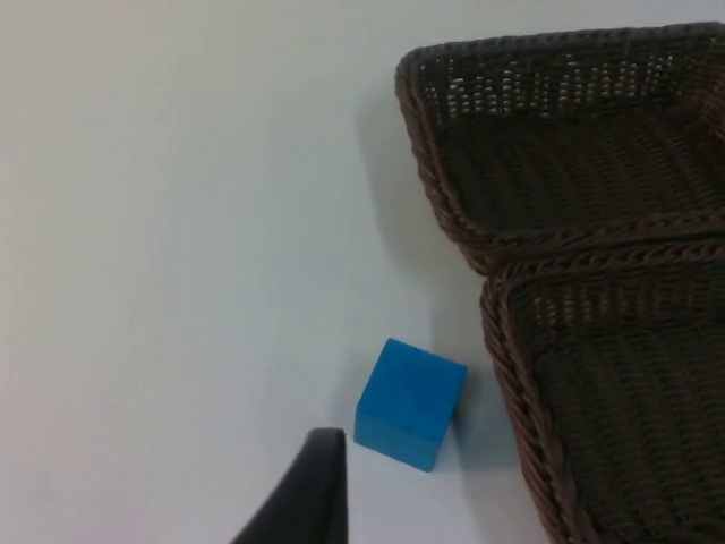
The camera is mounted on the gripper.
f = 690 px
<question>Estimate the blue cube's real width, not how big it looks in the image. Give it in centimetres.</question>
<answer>5.0 cm</answer>
